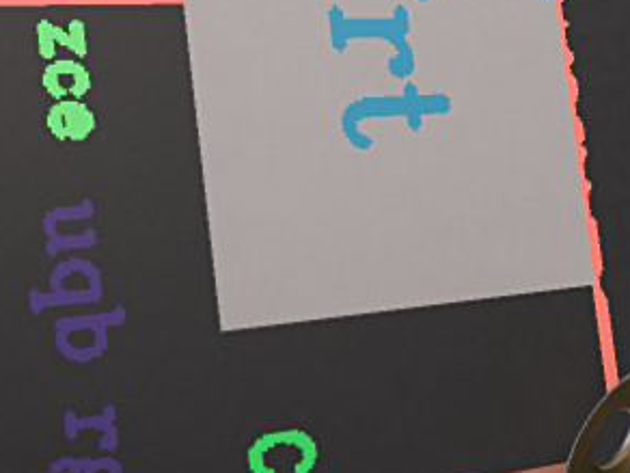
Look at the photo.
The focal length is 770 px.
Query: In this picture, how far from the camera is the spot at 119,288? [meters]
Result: around 0.110m
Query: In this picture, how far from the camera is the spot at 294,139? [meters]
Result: around 0.115m
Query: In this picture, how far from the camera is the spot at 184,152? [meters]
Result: around 0.113m
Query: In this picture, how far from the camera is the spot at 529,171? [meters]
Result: around 0.118m
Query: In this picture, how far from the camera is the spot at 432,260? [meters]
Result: around 0.114m
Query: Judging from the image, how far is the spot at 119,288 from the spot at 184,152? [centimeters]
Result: around 2.1cm
